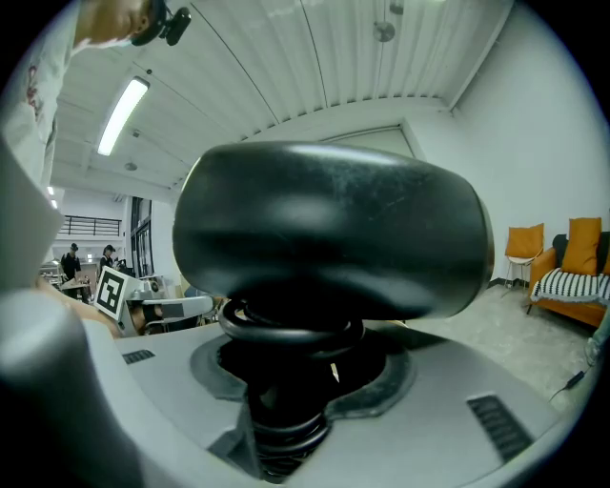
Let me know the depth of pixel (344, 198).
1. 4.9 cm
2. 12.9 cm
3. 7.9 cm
1
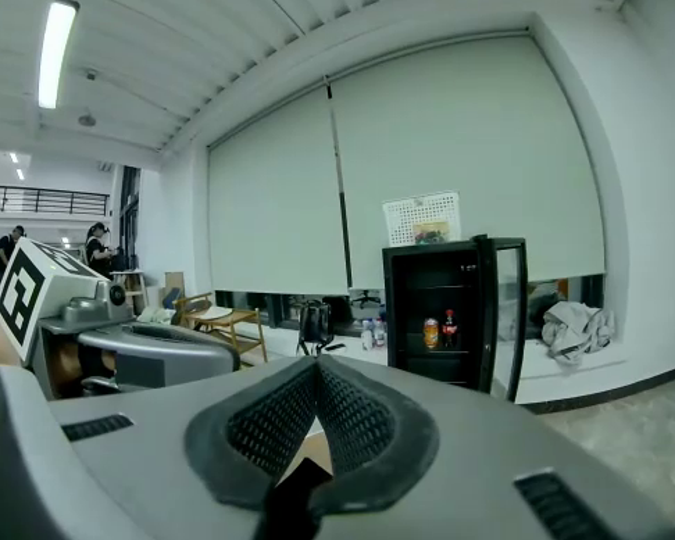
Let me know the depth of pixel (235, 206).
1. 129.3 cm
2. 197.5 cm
2
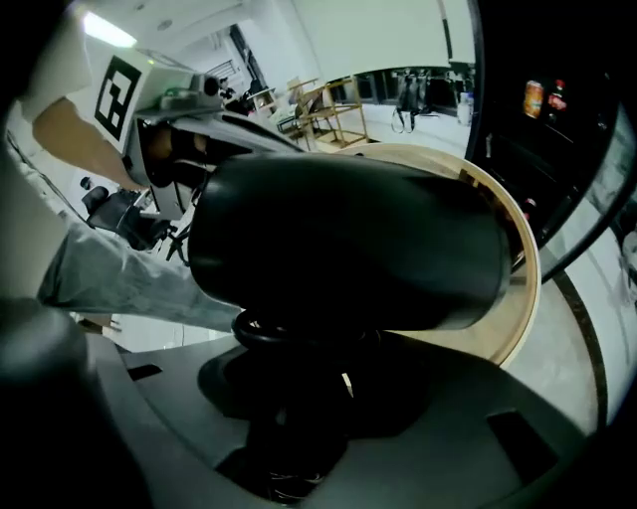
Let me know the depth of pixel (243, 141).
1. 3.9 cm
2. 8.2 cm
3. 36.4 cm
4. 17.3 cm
2
